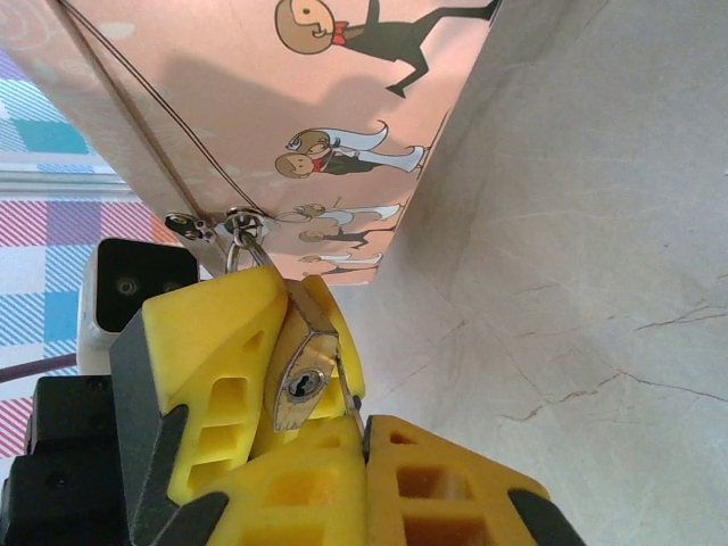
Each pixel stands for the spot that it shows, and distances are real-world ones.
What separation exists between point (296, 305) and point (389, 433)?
0.129 ft

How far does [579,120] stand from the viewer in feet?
0.491

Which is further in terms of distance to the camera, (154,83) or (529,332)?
(529,332)

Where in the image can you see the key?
[354,414]

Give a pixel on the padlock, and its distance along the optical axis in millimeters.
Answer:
(298, 381), 106 millimeters

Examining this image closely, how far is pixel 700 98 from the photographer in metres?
0.116

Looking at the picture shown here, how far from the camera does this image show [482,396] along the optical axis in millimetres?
206

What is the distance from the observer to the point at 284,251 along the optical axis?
18.1 cm

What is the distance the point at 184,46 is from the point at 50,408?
0.388ft

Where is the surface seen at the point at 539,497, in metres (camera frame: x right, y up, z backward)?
(0.025, -0.031, -0.062)

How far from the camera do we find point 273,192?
132mm

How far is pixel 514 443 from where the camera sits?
188 mm

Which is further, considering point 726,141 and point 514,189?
point 514,189

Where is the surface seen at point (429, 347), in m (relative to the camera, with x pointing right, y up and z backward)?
(0.039, -0.040, -0.247)

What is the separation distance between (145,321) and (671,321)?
0.143 meters

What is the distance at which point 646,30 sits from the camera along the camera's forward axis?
0.128m

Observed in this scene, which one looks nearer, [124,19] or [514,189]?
[124,19]

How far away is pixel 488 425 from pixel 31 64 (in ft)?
0.662

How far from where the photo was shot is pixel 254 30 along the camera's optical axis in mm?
74
